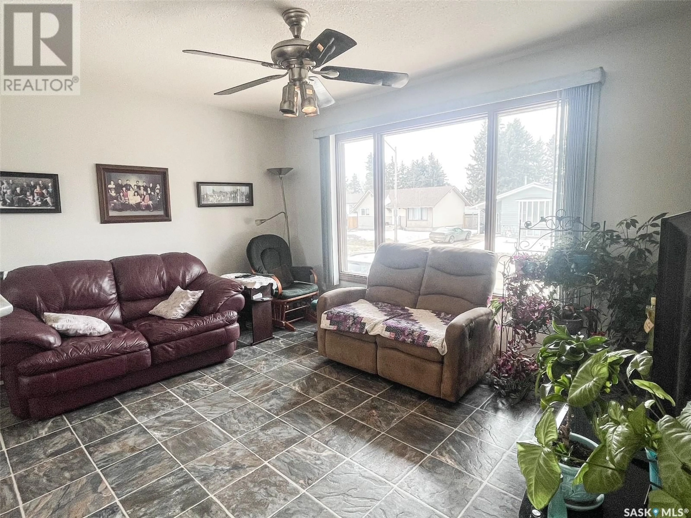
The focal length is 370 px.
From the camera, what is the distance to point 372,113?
13.5 ft

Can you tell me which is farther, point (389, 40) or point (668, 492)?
point (389, 40)

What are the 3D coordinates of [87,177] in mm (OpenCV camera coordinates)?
(-2472, -779, 3523)

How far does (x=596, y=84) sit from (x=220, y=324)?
3575 mm

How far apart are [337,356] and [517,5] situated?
2.86m

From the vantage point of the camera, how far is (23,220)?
10.4 feet

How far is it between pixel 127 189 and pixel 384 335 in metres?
2.99

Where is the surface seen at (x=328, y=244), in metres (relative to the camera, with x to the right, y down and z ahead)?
(-0.21, -0.18, 4.65)

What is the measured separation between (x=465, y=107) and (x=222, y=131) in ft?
9.30

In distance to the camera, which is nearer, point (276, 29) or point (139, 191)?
point (276, 29)

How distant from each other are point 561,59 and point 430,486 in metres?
3.15

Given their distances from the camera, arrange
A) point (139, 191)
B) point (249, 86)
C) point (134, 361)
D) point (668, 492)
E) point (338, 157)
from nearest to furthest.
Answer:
point (668, 492), point (249, 86), point (134, 361), point (139, 191), point (338, 157)

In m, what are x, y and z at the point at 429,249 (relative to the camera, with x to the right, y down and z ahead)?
(0.79, -0.09, 3.47)

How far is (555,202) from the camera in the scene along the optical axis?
2945mm

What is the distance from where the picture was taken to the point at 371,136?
4.30 meters

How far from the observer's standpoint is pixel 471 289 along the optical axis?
3.08m

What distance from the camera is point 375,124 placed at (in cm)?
404

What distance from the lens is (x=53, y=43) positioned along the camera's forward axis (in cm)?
254

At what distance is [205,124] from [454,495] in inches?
170

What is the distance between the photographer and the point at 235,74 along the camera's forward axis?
331cm

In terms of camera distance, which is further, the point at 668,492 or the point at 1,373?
the point at 1,373

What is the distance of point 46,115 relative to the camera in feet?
10.7

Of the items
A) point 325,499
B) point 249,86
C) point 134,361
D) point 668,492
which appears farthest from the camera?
point 134,361
